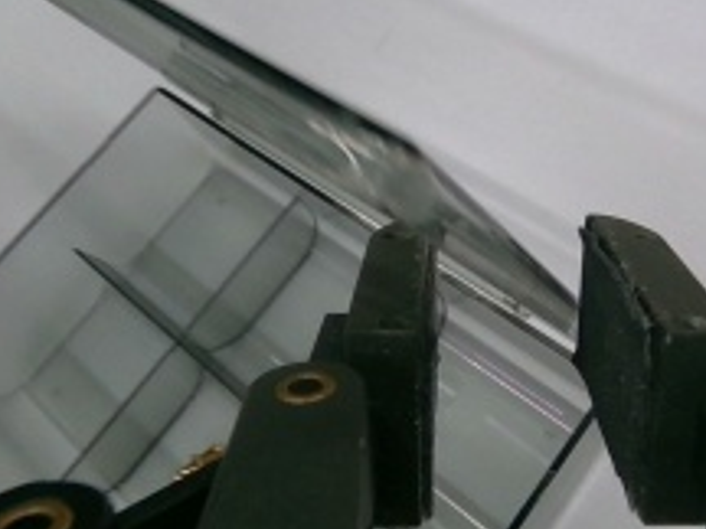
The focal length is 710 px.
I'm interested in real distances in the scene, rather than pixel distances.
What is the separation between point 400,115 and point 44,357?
0.16 metres

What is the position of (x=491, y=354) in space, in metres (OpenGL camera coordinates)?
(0.043, -0.028, -0.216)

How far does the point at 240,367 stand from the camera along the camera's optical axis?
24.7 cm

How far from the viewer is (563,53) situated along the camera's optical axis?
25.2cm

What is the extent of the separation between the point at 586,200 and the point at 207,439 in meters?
0.15

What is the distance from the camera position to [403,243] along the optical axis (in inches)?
3.90

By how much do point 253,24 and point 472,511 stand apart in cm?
22.6

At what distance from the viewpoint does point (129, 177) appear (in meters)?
0.26

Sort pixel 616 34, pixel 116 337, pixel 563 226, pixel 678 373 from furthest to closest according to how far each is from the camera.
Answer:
pixel 116 337
pixel 616 34
pixel 563 226
pixel 678 373

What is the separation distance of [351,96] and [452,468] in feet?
0.49

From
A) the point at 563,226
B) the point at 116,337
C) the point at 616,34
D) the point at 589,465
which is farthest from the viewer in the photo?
the point at 116,337

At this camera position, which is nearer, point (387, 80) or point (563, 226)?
point (563, 226)

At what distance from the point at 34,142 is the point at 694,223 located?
0.919 ft

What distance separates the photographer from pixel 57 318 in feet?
0.89

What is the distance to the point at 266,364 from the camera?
24.4cm

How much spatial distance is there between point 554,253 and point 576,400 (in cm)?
4.8

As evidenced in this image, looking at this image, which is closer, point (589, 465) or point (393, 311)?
point (393, 311)

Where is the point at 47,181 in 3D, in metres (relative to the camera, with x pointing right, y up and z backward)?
(-0.127, 0.036, -0.325)

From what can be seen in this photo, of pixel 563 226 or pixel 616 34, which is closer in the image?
pixel 563 226

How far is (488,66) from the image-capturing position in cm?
26.3

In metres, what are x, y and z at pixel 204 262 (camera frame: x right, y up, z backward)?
(-0.052, 0.001, -0.270)

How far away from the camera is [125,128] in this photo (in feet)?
0.81

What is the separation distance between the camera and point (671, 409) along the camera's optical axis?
2.82 inches
